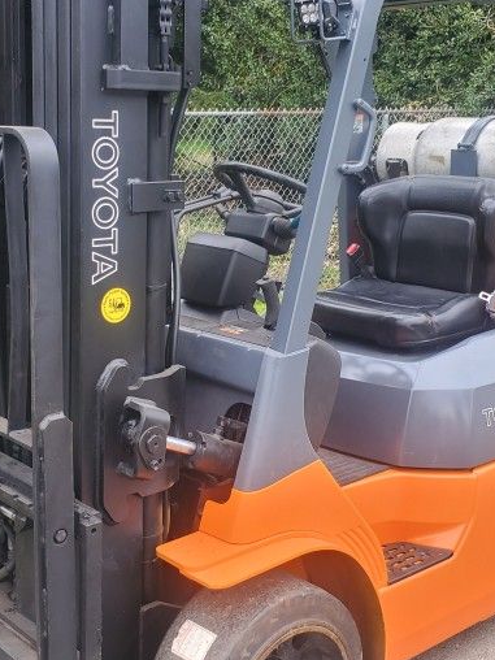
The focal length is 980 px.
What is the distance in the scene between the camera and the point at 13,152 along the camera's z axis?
238 centimetres

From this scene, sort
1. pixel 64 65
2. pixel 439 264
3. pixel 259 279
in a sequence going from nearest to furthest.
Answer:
1. pixel 64 65
2. pixel 259 279
3. pixel 439 264

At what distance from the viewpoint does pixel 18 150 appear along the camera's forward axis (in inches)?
94.7

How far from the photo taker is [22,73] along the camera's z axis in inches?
103

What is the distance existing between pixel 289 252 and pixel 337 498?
0.98 metres

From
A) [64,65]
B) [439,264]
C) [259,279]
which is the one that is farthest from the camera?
[439,264]

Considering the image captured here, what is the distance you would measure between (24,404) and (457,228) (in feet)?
6.10

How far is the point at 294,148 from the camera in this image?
9382mm

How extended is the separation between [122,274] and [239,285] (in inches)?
24.9

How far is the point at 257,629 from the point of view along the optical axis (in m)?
2.62

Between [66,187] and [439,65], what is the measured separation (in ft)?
27.5

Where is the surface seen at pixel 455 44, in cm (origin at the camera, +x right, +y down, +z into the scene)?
(214, -294, 990)

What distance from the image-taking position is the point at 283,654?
2.79m

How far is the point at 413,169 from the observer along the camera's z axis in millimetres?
4282

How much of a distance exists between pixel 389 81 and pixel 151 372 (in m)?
8.44

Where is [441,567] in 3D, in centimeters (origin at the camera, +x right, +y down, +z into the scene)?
(62, 75, 323)

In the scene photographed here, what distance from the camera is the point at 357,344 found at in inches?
139

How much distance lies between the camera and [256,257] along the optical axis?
10.1 feet

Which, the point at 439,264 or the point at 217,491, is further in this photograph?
the point at 439,264

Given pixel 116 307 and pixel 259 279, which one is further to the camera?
pixel 259 279

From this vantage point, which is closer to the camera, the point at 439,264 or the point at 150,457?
the point at 150,457

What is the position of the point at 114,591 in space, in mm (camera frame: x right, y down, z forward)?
(-353, 689, 2660)

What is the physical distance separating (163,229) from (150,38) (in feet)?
1.66
